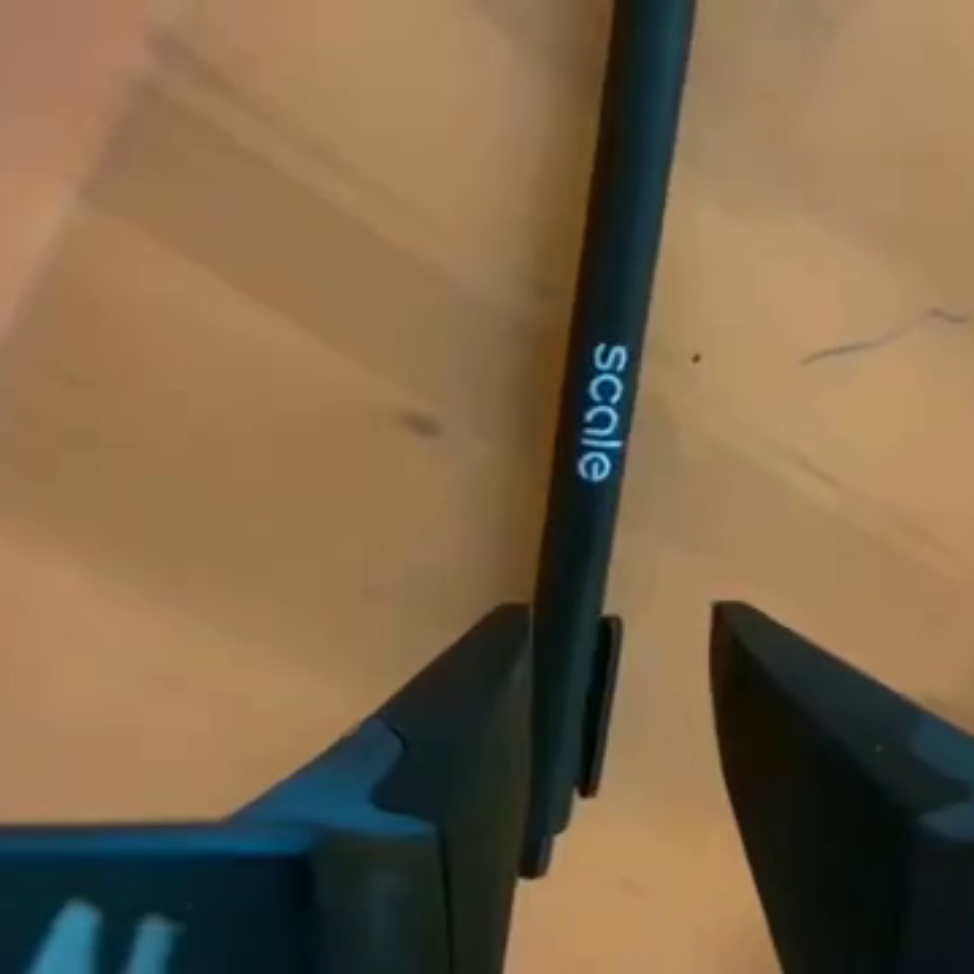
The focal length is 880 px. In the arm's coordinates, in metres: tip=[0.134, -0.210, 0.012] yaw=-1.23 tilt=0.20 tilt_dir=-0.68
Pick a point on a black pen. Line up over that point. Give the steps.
Black pen: pixel (601, 407)
Spot straight below the gripper: (602, 593)
Error right in the image ≈ 0.000 m
Error up in the image ≈ 0.027 m
Image right, in the arm's axes = (cos(yaw), sin(yaw)) = (cos(-1.23), sin(-1.23)) = (0.334, -0.942)
Image up, in the arm's axes = (-sin(yaw), cos(yaw)) = (0.942, 0.334)
Move = error right × image right + error up × image up = 0.000 × (0.334, -0.942) + 0.027 × (0.942, 0.334) = (0.025, 0.009) m
Target = tip + move = (0.134, -0.210) + (0.025, 0.009) = (0.159, -0.201) m
Length of the move = √(0.025² + 0.009²) = 0.027 m
Lined up already (within 0.02 m)? 0.027 ≥ 0.02, so no
